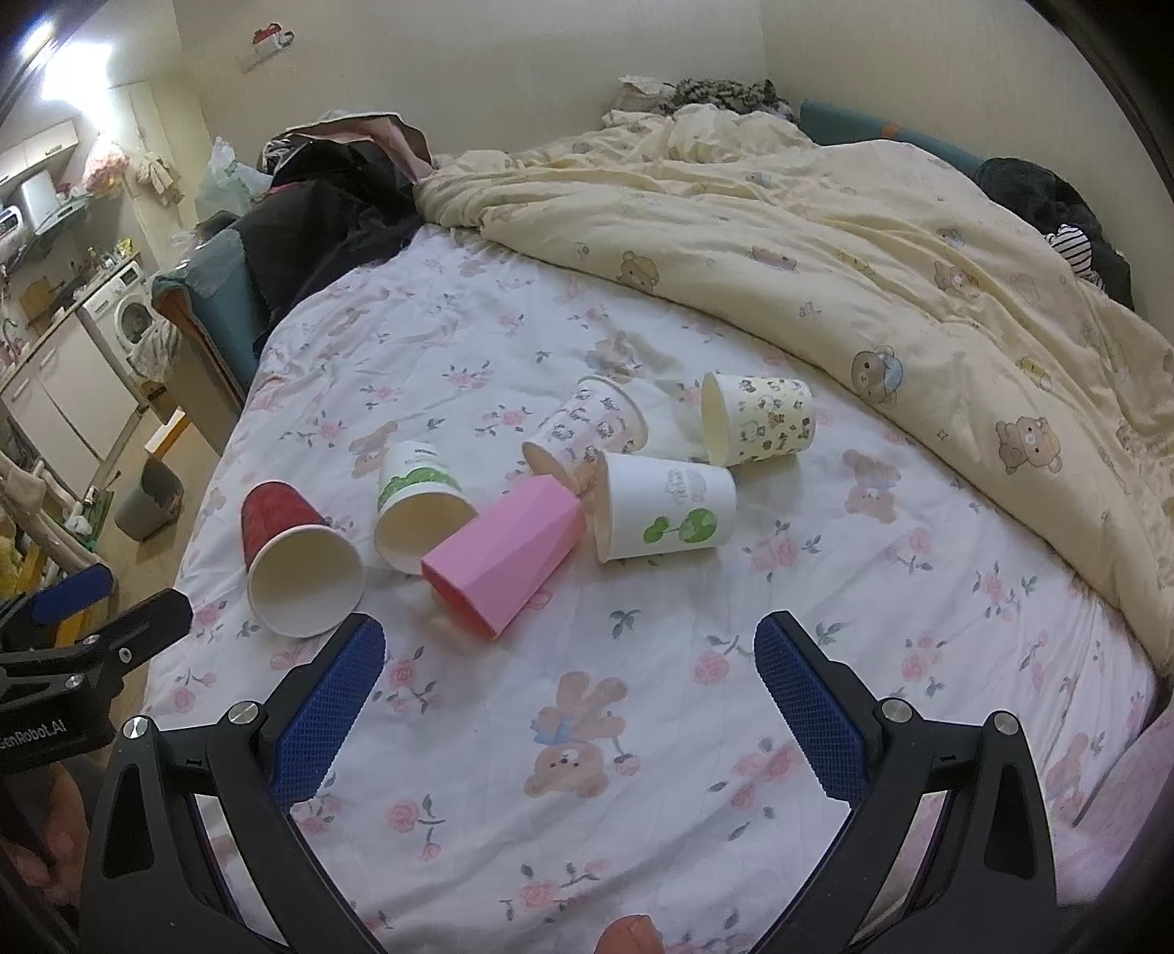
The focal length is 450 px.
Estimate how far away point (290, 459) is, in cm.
39.5
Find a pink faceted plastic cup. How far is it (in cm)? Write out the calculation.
Position in the image: (507, 558)
Endpoints: (480, 514), (540, 586)
Size in the image = √((540 - 480)² + (586 - 514)²) = 94 px
Actual size ≈ 5.6 cm
Depth = focal length × actual size / size in the image = 450 × 5.6 / 94 = 26.8 cm
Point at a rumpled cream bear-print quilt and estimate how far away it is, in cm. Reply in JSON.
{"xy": [881, 257], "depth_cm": 40.2}
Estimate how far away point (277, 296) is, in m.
0.572
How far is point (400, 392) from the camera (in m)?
0.446
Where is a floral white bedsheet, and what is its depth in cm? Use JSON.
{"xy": [661, 734], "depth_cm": 21.6}
